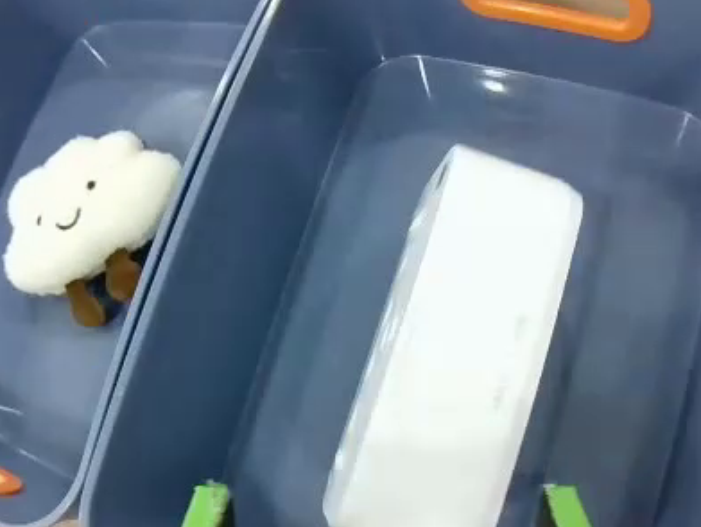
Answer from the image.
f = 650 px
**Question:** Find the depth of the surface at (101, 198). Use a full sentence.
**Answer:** In this image, the depth of the surface at (101, 198) is roughly 28.6 cm.

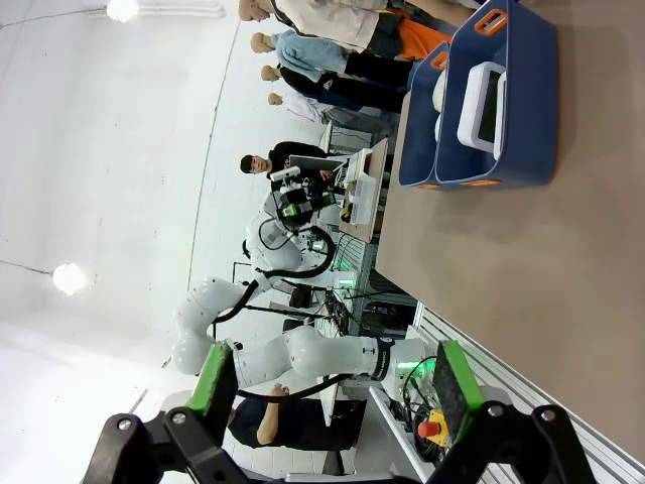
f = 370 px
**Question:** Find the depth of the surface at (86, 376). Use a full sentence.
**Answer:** In this image, the depth of the surface at (86, 376) is roughly 292.7 cm.

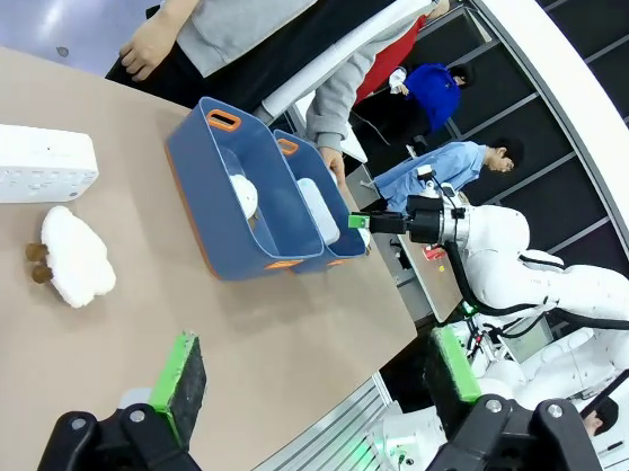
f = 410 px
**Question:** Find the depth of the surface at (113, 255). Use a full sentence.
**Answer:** In this image, the depth of the surface at (113, 255) is roughly 42.5 cm.

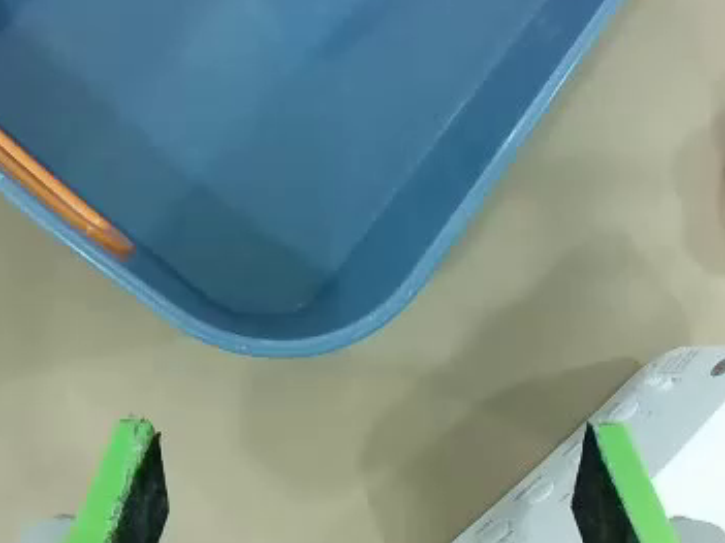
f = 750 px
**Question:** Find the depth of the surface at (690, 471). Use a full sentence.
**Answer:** In this image, the depth of the surface at (690, 471) is roughly 19.7 cm.

